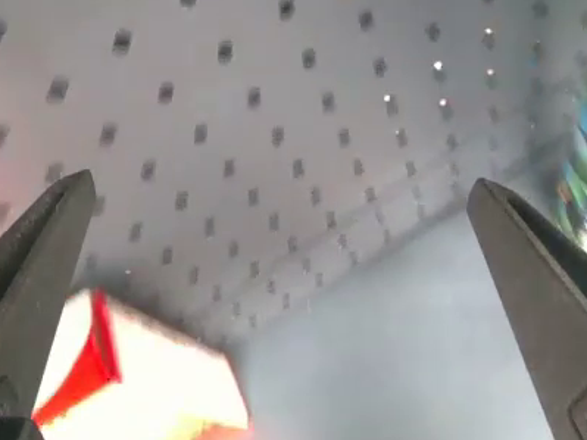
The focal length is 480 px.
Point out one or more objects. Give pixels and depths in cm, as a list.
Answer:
- red-and-white box [155, 390]: 20.3 cm

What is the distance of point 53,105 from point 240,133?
0.236ft

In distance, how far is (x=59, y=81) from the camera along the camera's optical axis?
0.14m

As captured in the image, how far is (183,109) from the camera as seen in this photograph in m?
0.17

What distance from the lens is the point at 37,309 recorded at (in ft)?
0.30

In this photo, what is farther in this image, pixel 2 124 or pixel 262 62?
pixel 262 62

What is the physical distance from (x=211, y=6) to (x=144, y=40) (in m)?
0.02

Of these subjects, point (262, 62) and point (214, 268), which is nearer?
point (262, 62)

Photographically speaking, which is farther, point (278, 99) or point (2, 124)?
point (278, 99)

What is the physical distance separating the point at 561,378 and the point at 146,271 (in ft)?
0.58

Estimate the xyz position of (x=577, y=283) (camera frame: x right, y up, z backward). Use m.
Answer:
(0.054, -0.012, -0.099)

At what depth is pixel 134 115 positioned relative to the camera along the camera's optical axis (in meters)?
0.16

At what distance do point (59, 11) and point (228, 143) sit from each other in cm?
8.1

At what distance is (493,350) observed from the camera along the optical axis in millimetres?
270

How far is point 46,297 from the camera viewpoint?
9.5cm

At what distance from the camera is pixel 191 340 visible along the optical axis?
0.28 metres

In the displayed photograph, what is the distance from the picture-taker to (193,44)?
0.15 m

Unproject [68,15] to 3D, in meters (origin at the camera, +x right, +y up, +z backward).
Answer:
(-0.063, 0.057, -0.128)
